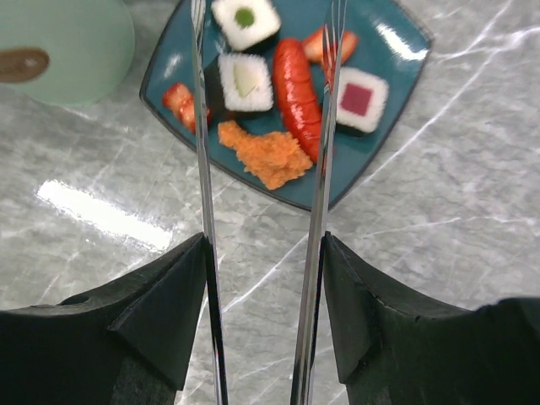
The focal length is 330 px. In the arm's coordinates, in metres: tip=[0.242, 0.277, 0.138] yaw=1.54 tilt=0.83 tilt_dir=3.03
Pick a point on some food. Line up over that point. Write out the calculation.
Food: at (272, 156)
Where the gripper would land: (257, 215)
Offset right in the picture ~ 0.009 m
Offset up in the picture ~ 0.044 m
Picture right, in the arm's axes = (cos(yaw), sin(yaw)) = (cos(1.54), sin(1.54)) = (0.031, 1.000)
Picture up, in the arm's axes = (-sin(yaw), cos(yaw)) = (-1.000, 0.031)
Move = offset right * picture right + offset up * picture up = 0.009 * (0.031, 1.000) + 0.044 * (-1.000, 0.031) = (-0.044, 0.010) m
Target = tip + move = (0.242, 0.277) + (-0.044, 0.010) = (0.198, 0.287) m
Distance to move = sqrt((-0.044)**2 + 0.010**2) = 0.045 m
Already lined up (within 0.02 m)? 0.045 >= 0.02, so no
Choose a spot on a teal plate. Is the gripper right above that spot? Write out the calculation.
Teal plate: at (392, 50)
Where the gripper would land: (257, 215)
Offset right in the picture ~ 0.107 m
Offset up in the picture ~ 0.132 m
Picture right, in the arm's axes = (cos(yaw), sin(yaw)) = (cos(1.54), sin(1.54)) = (0.031, 1.000)
Picture up, in the arm's axes = (-sin(yaw), cos(yaw)) = (-1.000, 0.031)
Move = offset right * picture right + offset up * picture up = 0.107 * (0.031, 1.000) + 0.132 * (-1.000, 0.031) = (-0.129, 0.111) m
Target = tip + move = (0.242, 0.277) + (-0.129, 0.111) = (0.113, 0.388) m
Distance to move = sqrt((-0.129)**2 + 0.111**2) = 0.170 m
Lined up (within 0.02 m)? 0.170 >= 0.02, so no
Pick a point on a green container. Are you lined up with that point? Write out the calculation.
Green container: at (66, 50)
Where the gripper would land: (257, 215)
Offset right in the picture ~ -0.108 m
Offset up in the picture ~ 0.101 m
Picture right, in the arm's axes = (cos(yaw), sin(yaw)) = (cos(1.54), sin(1.54)) = (0.031, 1.000)
Picture up, in the arm's axes = (-sin(yaw), cos(yaw)) = (-1.000, 0.031)
Move = offset right * picture right + offset up * picture up = -0.108 * (0.031, 1.000) + 0.101 * (-1.000, 0.031) = (-0.104, -0.105) m
Target = tip + move = (0.242, 0.277) + (-0.104, -0.105) = (0.138, 0.172) m
Distance to move = sqrt((-0.104)**2 + (-0.105)**2) = 0.148 m
Lined up (within 0.02 m)? 0.148 >= 0.02, so no
